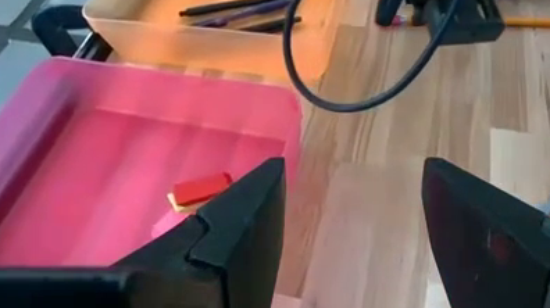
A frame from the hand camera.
Scrolling through this picture from its upper end, which of the red eraser @ [193, 190] or the dark purple pen @ [267, 7] do you come across first? the dark purple pen
Which side of the pink bin @ [106, 131] do I nudge, right or left, so it ends up farther from the middle of the image? right
Using top-left origin pixel coordinates, which of the red eraser @ [193, 190] or the dark purple pen @ [267, 7] has the maximum vertical coordinate? the red eraser
